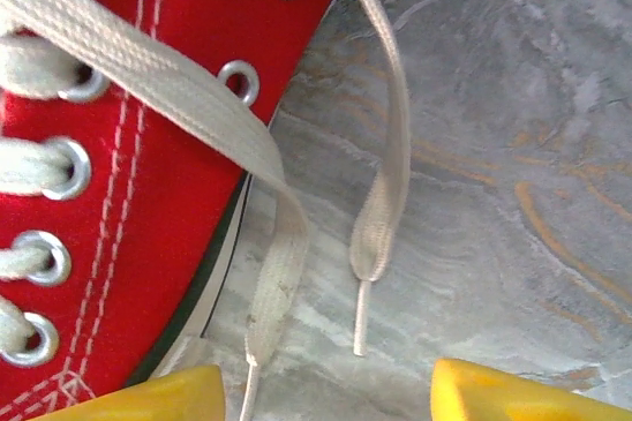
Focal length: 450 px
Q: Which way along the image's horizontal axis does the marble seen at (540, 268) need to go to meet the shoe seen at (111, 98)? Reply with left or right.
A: left
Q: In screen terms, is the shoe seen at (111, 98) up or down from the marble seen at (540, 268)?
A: up
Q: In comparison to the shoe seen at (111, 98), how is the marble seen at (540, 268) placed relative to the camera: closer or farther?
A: farther
